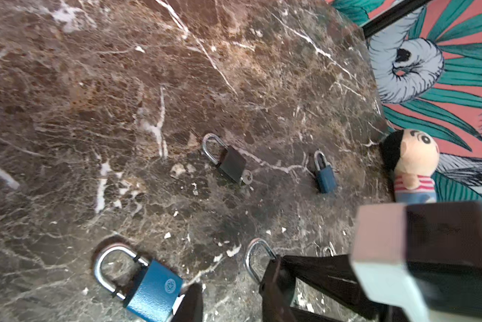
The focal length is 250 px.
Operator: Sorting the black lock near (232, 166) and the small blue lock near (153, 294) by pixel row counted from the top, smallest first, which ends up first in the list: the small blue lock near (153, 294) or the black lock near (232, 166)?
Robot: the black lock
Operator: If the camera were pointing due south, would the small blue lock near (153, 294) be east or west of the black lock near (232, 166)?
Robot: east
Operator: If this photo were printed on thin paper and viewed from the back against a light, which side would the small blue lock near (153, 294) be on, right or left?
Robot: right
